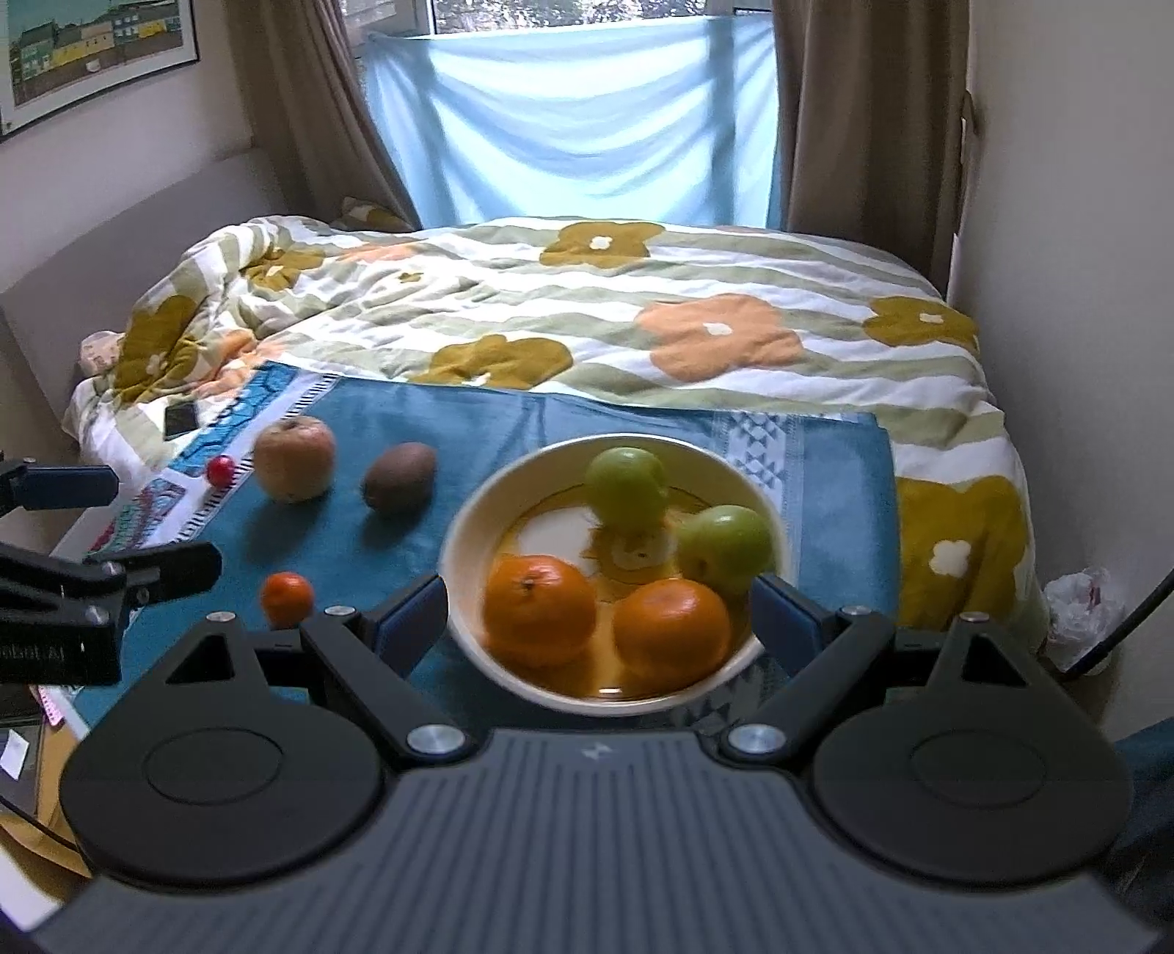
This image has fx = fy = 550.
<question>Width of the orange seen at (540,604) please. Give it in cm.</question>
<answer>Roughly 5.7 cm</answer>
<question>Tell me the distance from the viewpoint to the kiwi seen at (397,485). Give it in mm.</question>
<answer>Roughly 361 mm</answer>
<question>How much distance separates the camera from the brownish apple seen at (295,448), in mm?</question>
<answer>Roughly 363 mm</answer>
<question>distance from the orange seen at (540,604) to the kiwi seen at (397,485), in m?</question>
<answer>Roughly 0.162 m</answer>
